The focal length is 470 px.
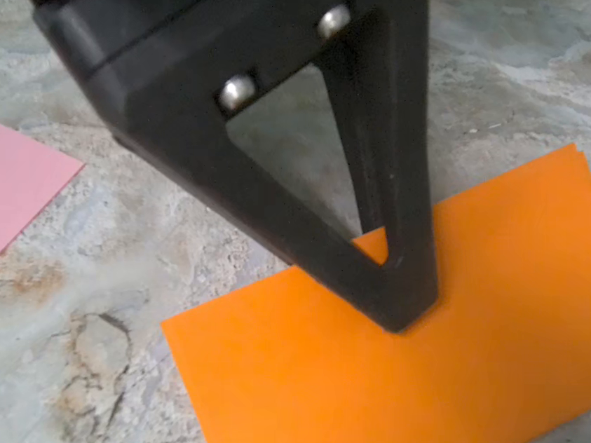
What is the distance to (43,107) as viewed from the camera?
0.542ft

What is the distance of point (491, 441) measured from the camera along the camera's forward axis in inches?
4.11

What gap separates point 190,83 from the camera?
0.259 ft

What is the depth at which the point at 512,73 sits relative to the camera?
19.0 cm

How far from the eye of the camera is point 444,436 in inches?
4.10

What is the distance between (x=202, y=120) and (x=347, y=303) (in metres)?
0.051

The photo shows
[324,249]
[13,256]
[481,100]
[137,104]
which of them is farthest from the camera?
[481,100]

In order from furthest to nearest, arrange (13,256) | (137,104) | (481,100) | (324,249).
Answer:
(481,100)
(13,256)
(324,249)
(137,104)

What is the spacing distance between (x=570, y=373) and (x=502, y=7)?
158 mm

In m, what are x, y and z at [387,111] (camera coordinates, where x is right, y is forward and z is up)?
(0.019, 0.101, 0.020)

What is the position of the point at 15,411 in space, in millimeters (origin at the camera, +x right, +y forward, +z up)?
(-65, 104, -41)

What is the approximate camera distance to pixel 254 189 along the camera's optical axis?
0.300 ft

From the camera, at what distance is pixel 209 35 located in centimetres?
7.8

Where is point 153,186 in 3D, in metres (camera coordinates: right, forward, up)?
(-0.044, 0.147, 0.009)

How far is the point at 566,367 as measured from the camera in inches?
4.55

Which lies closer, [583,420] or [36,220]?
[583,420]

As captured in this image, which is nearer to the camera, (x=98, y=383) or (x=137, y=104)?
(x=137, y=104)

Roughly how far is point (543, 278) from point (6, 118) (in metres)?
0.173

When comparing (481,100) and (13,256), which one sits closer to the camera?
(13,256)

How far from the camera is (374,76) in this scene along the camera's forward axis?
101 mm

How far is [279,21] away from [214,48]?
0.040 ft

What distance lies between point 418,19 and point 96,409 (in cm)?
10.4

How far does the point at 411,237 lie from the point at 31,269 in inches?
3.98
